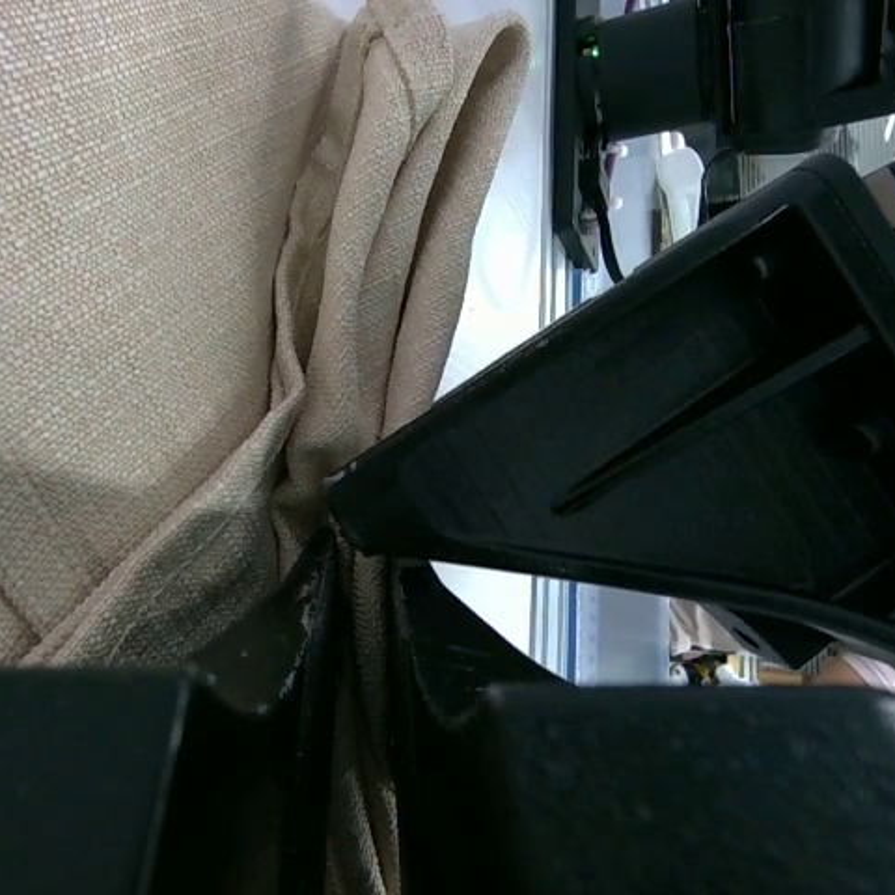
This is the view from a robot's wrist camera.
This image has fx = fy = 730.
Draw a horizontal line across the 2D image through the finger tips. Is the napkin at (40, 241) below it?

no

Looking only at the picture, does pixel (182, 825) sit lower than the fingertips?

yes

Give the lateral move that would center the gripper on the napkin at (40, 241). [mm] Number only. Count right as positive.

-42

